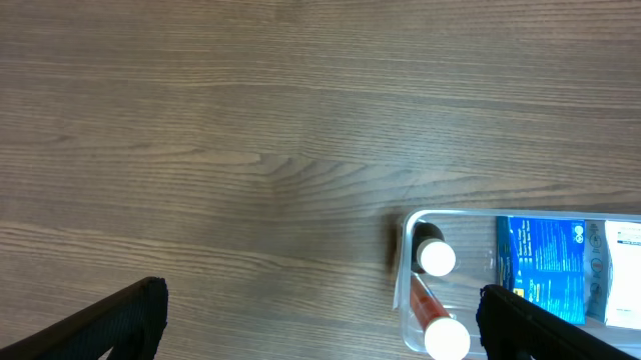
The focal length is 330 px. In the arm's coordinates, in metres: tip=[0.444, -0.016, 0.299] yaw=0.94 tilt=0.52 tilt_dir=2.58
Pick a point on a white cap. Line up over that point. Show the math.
White cap: pixel (446, 331)
Going straight down, the gripper lands at: (331, 223)
Gap right in the picture ≈ 0.091 m
Gap up in the picture ≈ -0.072 m
Picture right, in the arm's axes = (cos(yaw), sin(yaw)) = (cos(0.94), sin(0.94)) = (0.590, 0.808)
Picture up, in the arm's axes = (-sin(yaw), cos(yaw)) = (-0.808, 0.590)
Move = gap right × picture right + gap up × picture up = 0.091 × (0.590, 0.808) + (-0.072) × (-0.808, 0.590) = (0.112, 0.031) m
Goal = tip + move = (0.444, -0.016) + (0.112, 0.031) = (0.556, 0.015) m
Distance to move = √(0.112² + 0.031²) = 0.116 m
Lined up to begin with (within 0.02 m)? 0.116 ≥ 0.02, so no
